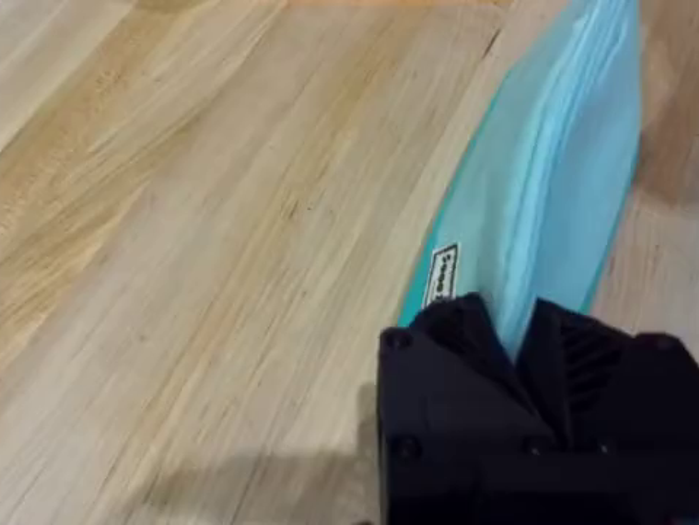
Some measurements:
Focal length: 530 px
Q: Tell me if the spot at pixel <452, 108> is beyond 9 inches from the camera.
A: Yes.
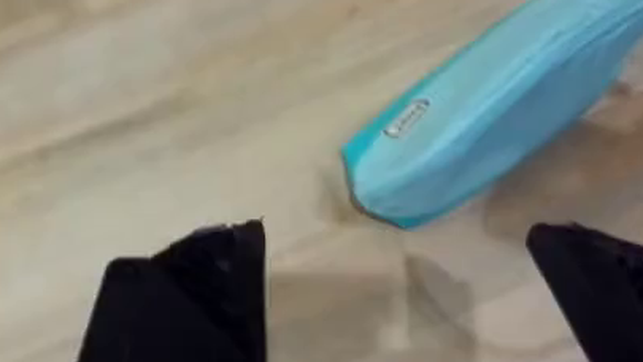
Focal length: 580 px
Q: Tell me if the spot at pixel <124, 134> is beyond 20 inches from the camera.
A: No.
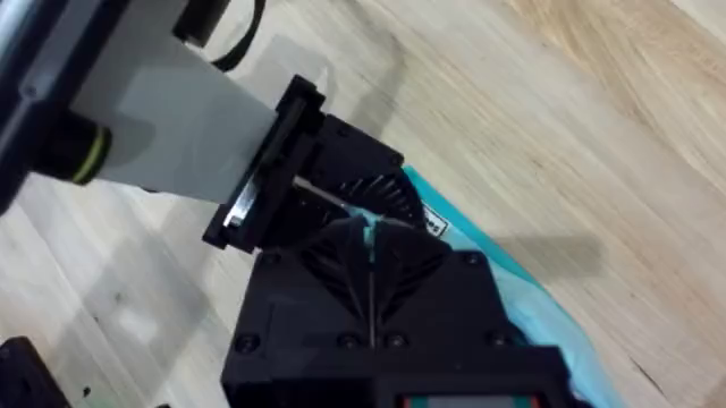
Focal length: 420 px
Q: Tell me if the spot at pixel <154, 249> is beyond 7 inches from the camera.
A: Yes.
